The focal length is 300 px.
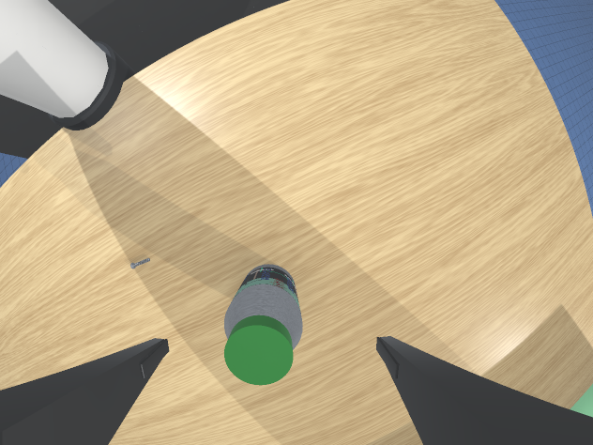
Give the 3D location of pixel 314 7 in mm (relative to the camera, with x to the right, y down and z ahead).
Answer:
(18, -204, 233)

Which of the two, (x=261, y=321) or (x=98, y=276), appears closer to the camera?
(x=261, y=321)

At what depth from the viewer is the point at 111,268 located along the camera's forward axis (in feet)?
0.752

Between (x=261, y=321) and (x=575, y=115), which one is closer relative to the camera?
(x=261, y=321)

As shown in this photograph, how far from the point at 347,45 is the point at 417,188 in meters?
0.143

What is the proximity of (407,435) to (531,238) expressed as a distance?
0.248 metres

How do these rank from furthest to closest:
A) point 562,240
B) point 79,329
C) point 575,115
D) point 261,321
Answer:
point 575,115, point 562,240, point 79,329, point 261,321

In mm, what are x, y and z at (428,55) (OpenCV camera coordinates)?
(128, -162, 239)

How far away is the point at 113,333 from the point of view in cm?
23.0

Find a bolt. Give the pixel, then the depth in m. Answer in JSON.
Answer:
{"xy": [139, 263], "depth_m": 0.227}

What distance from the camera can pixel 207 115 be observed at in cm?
23.1

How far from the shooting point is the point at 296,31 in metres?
0.232

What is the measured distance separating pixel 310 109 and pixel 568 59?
1.749 metres

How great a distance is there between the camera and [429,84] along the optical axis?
24.0 cm

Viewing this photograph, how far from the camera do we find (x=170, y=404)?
0.770 ft

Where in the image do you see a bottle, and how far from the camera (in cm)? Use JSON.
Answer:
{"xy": [262, 328], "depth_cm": 11.8}

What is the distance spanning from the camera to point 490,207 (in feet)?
0.806

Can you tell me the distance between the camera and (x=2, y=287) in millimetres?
221

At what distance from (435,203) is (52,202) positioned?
363mm
